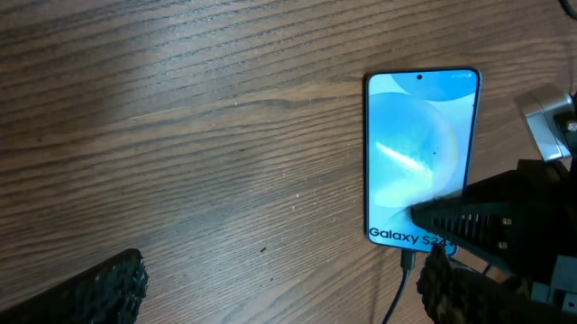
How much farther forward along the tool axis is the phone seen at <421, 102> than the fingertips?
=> 145 mm
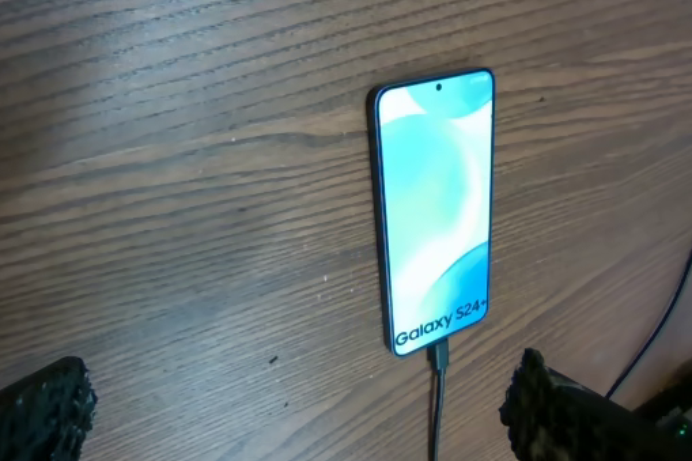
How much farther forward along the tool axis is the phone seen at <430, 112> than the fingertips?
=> 150 mm
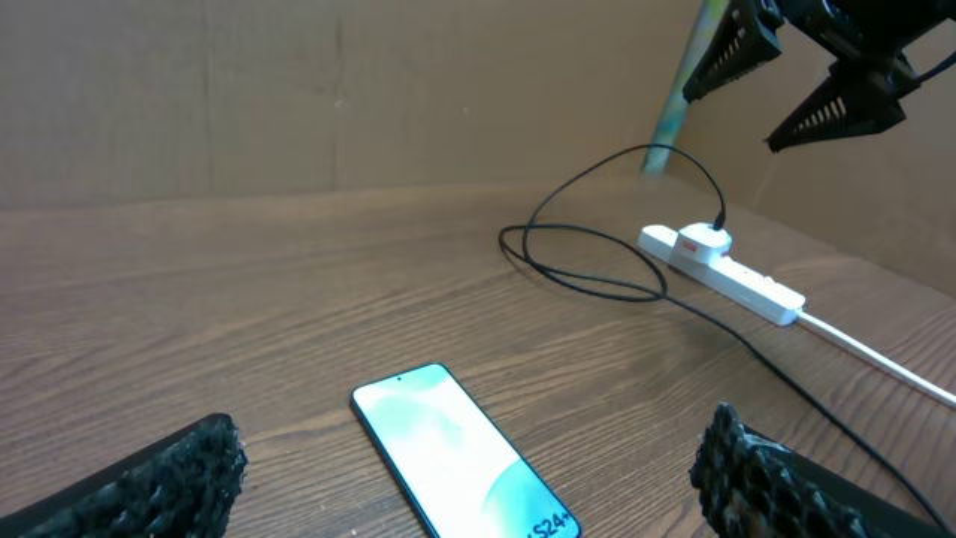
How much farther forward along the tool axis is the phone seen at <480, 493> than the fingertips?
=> 123 mm
